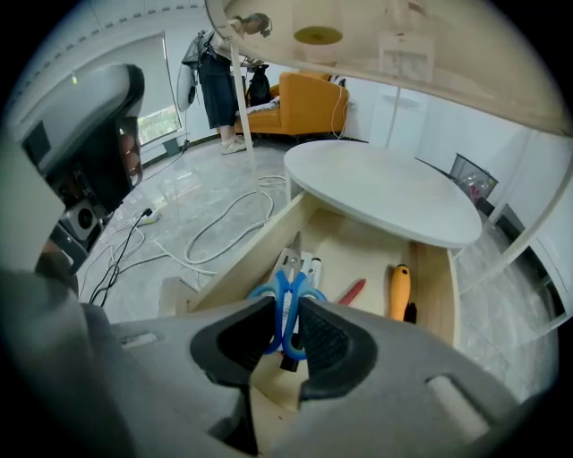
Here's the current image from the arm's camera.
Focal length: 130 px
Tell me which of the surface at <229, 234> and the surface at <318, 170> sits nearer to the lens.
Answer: The surface at <318, 170>
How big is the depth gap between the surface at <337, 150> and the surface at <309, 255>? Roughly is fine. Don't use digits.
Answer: Ten centimetres
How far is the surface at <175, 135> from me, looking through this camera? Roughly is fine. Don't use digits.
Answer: One hundred eighty centimetres
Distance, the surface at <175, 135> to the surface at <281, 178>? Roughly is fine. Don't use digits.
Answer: Two hundred eighty-three centimetres
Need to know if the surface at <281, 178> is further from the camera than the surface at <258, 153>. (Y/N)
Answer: N
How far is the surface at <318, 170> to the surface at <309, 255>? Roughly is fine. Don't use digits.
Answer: Thirteen centimetres
